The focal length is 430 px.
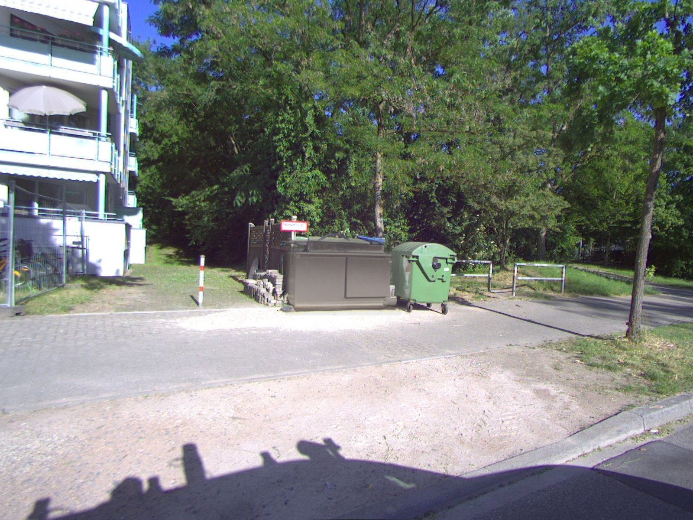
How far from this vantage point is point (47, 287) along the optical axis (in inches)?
361

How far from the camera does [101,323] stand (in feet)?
20.6

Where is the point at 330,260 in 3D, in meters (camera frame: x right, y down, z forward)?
(-0.33, 0.01, 8.88)

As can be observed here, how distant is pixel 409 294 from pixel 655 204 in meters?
24.2

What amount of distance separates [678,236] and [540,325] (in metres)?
22.3

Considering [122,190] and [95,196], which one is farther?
[122,190]

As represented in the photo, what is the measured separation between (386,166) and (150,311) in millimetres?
7215

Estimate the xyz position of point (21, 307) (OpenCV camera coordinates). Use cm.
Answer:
(-514, 71, 690)

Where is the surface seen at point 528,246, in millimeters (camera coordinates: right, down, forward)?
(9746, -685, 22559)

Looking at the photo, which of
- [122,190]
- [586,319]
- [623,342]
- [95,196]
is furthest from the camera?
[122,190]

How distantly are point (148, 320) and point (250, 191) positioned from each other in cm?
1093

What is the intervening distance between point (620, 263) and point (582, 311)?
21.9 m

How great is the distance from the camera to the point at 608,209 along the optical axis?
28.1 meters

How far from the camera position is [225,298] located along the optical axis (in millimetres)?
9264

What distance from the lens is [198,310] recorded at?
293 inches

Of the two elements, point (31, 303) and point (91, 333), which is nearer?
point (91, 333)

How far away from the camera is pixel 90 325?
6174mm

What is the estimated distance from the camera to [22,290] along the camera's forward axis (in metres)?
8.74

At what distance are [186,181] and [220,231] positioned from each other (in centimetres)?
439

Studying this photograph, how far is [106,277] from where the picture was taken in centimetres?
1289

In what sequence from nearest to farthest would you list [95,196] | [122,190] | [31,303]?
[31,303] → [95,196] → [122,190]

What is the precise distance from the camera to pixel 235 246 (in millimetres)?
22230
